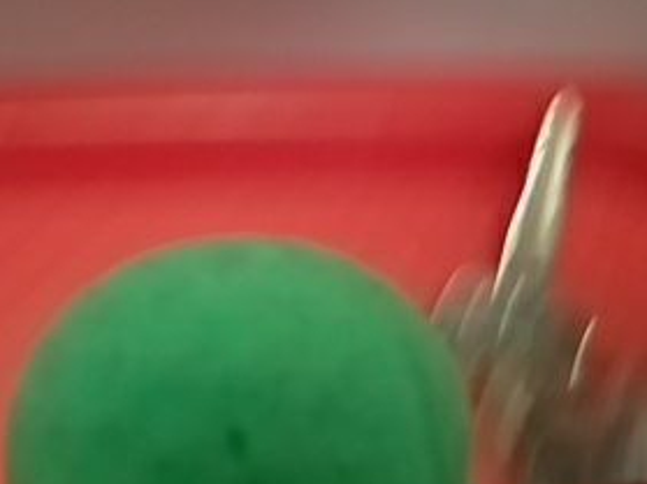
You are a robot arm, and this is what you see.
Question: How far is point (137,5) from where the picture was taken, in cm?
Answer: 13.4cm

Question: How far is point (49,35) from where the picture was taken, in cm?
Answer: 13.6cm

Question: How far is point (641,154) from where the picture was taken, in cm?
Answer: 15.1cm

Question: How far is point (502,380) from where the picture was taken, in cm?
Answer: 13.9cm

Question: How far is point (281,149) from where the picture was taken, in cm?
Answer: 14.4cm

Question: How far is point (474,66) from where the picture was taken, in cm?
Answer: 15.0cm

